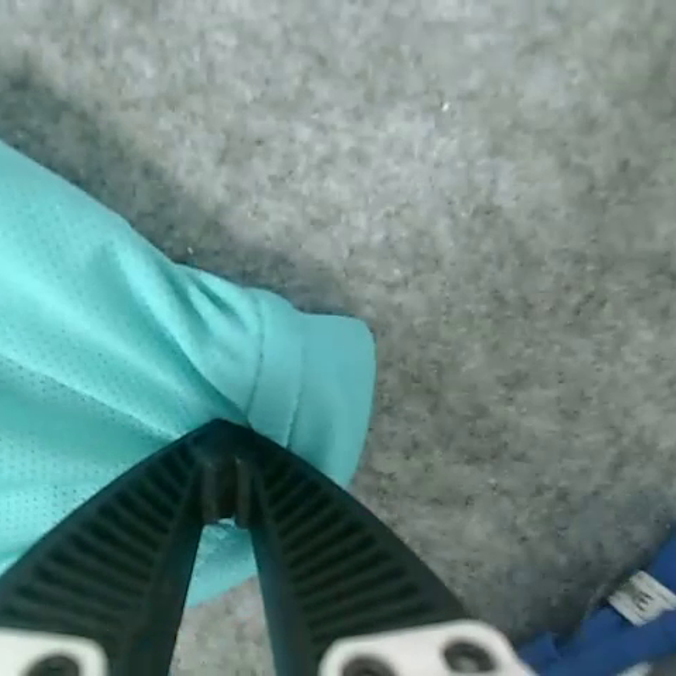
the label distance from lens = 13.4 cm.
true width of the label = 1.0 cm.
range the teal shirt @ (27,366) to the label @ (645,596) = 13.4 cm.
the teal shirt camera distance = 11.5 cm.
